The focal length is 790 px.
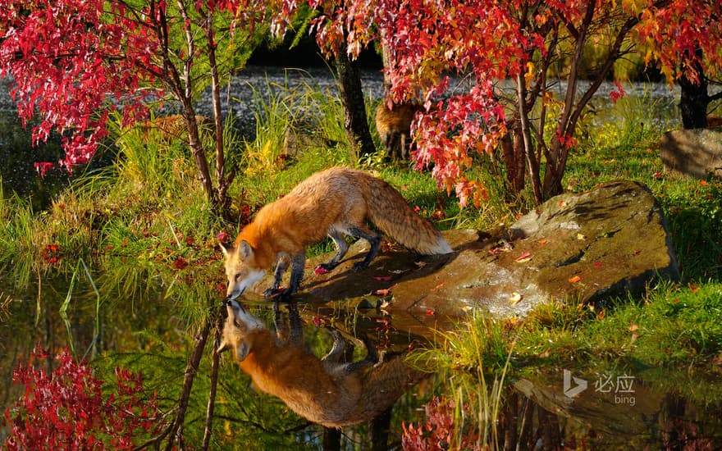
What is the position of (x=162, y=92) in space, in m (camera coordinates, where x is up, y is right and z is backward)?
(1.51, -2.25, -8.92)

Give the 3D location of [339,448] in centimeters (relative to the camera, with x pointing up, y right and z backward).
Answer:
(-129, -13, -455)

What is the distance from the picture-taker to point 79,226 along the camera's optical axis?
1038cm

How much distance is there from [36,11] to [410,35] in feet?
12.3

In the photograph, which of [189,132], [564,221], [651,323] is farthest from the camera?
[189,132]

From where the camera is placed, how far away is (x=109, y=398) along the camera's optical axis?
546 cm

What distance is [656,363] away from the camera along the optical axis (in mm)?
5578

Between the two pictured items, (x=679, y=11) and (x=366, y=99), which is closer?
(x=679, y=11)

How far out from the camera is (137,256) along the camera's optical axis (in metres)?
9.78

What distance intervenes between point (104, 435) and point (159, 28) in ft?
16.6

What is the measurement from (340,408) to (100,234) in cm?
616

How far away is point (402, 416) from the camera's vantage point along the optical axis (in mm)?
4922

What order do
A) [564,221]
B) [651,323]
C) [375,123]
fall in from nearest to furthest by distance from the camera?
[651,323]
[564,221]
[375,123]

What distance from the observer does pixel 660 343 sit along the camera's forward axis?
5812 millimetres

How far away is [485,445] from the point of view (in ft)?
14.5

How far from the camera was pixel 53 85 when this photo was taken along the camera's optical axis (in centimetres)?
777

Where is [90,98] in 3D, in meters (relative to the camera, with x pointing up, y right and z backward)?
(1.29, -2.75, -8.02)

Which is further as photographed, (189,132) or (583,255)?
(189,132)

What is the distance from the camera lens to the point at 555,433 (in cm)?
453

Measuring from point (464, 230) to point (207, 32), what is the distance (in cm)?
355

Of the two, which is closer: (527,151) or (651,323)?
(651,323)

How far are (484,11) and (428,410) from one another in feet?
10.5

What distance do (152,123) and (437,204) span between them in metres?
3.79
